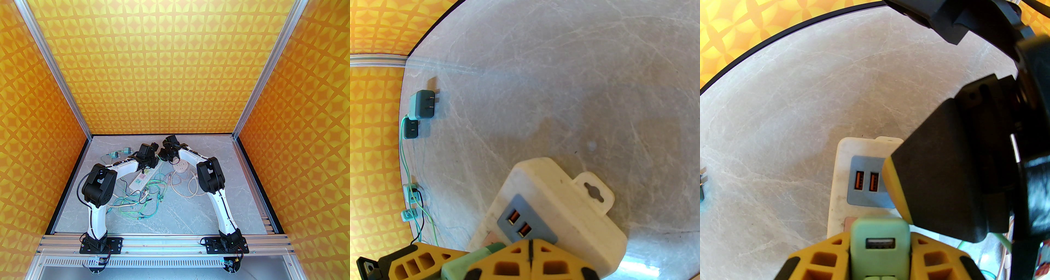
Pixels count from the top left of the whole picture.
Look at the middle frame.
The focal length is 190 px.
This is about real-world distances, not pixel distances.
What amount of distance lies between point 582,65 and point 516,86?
0.052 meters

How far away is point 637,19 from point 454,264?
0.169m

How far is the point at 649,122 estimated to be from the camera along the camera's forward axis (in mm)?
74

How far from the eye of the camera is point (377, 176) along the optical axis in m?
0.435

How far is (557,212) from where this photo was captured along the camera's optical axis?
0.078 meters

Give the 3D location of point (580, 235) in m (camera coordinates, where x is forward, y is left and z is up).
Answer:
(0.071, -0.024, -0.037)

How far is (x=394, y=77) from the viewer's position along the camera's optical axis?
1.410ft

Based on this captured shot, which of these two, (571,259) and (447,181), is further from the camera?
(447,181)

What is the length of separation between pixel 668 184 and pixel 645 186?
14mm

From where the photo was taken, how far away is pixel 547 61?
109mm

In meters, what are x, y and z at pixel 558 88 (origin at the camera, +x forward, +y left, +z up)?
(0.106, -0.020, 0.037)

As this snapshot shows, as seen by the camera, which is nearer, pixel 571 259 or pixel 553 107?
pixel 571 259

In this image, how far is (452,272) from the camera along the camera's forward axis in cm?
7.2

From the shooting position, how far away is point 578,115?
10.0 centimetres

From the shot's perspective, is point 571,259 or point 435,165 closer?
point 571,259

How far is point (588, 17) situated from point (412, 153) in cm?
37.3

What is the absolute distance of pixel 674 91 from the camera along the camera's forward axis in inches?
2.46
